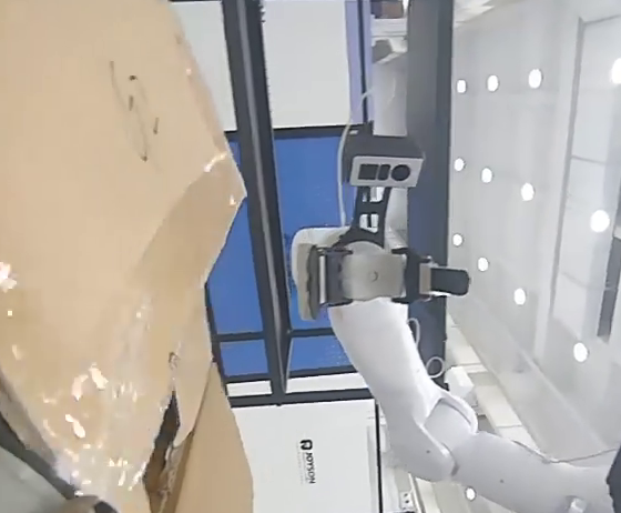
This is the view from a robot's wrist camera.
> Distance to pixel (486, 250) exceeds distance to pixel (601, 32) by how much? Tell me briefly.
1.41 m behind.
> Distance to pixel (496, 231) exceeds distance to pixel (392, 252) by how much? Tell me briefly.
5.93 m behind.
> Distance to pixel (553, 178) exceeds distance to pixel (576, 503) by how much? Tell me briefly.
5.06 m behind.
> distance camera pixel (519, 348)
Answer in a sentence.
The depth is 6.25 m.
